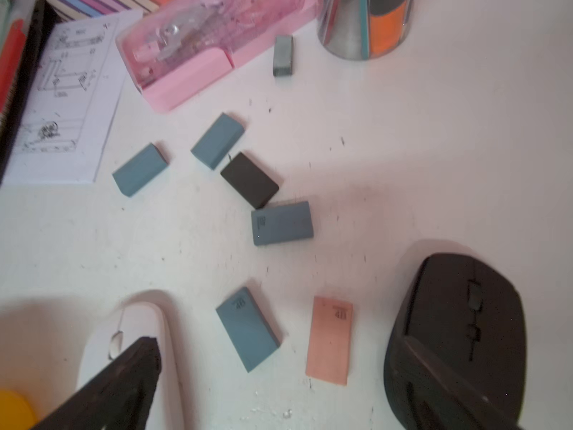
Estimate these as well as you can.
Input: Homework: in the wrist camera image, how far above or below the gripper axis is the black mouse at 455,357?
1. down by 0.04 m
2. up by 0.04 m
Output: 1. down by 0.04 m
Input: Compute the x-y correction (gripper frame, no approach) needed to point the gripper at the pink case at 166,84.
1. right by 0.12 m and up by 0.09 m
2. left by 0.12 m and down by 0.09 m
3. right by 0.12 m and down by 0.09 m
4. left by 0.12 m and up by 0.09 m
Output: 4. left by 0.12 m and up by 0.09 m
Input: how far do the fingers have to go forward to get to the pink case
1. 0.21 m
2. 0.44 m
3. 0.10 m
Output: 1. 0.21 m
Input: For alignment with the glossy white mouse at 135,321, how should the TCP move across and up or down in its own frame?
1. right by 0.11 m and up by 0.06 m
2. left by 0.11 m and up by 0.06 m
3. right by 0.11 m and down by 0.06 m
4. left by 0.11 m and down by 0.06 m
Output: 4. left by 0.11 m and down by 0.06 m
